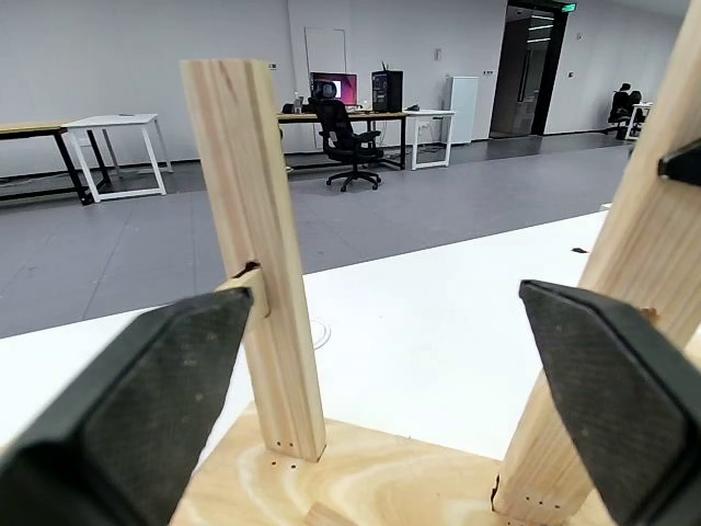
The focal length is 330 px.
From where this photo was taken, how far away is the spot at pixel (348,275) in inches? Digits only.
18.6
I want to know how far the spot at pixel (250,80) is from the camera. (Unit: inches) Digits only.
4.8
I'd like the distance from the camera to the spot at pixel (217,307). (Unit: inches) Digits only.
3.1
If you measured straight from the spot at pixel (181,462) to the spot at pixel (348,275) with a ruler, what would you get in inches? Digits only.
16.2
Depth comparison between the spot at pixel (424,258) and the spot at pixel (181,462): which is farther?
spot at pixel (424,258)
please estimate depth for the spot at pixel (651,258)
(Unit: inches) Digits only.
4.3
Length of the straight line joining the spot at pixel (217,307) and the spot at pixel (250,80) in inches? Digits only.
3.5
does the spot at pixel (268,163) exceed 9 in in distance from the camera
No.
